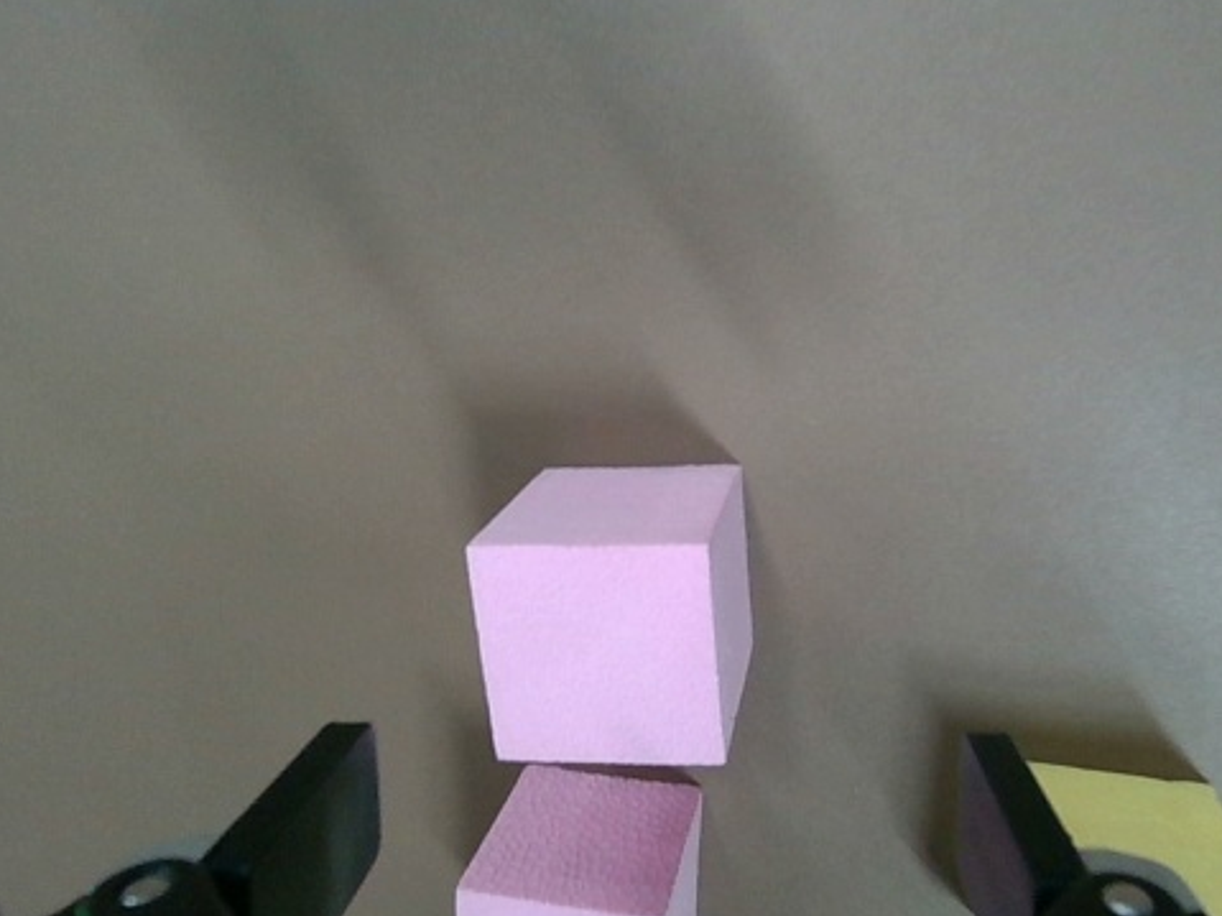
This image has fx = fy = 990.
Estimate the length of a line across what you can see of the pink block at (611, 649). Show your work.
Real size ≈ 8.0 cm
Endpoints: (605, 471), (615, 764)
Size in the image = √((615 - 605)² + (764 - 471)²) = 293 px
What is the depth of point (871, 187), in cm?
26.9
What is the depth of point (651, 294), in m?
0.284
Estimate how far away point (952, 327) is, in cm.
27.4
